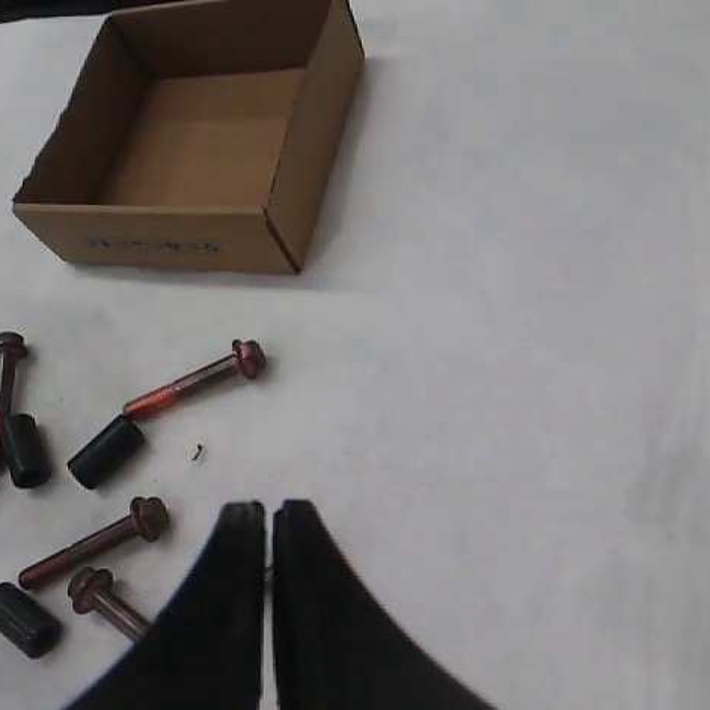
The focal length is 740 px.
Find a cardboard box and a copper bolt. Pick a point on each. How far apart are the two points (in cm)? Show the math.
Cardboard box: at (190, 149), depth ≈ 43.0 cm
Copper bolt: at (91, 588), depth ≈ 30.9 cm
Gap across the image ≈ 21.4 cm
Depth gap = 43.0 - 30.9 = 12.1 cm
Straight-line distance = sqrt(gap across the image^2 + depth gap^2) = sqrt(21.4^2 + 12.1^2) = 24.6 cm
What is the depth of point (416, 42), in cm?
40.7
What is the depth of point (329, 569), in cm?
8.9
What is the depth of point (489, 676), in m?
0.26
